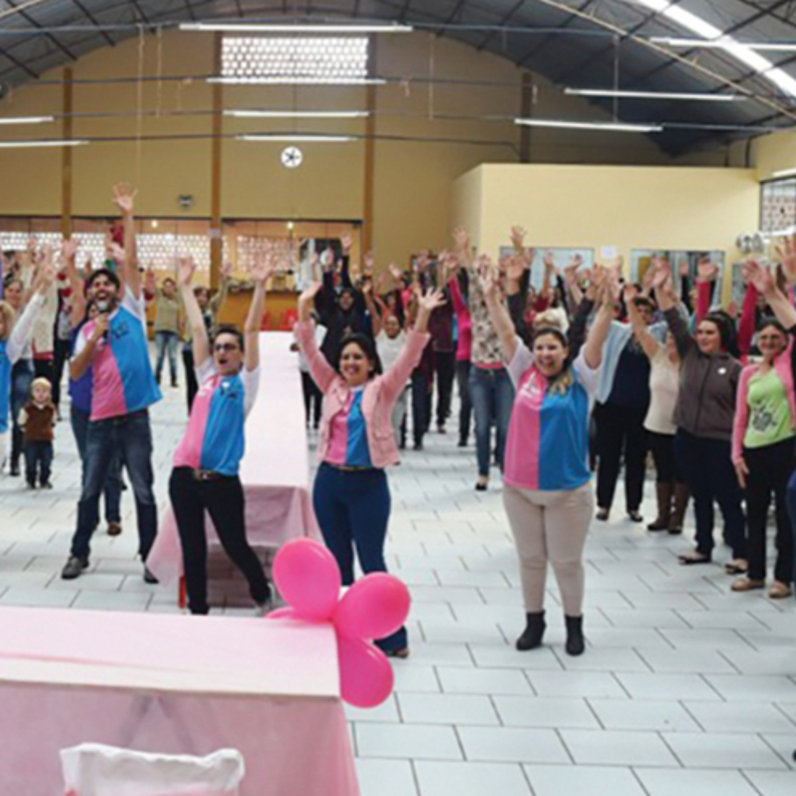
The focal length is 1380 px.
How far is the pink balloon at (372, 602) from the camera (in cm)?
361.5
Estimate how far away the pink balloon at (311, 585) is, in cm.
375.6
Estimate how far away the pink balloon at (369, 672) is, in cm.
361.1
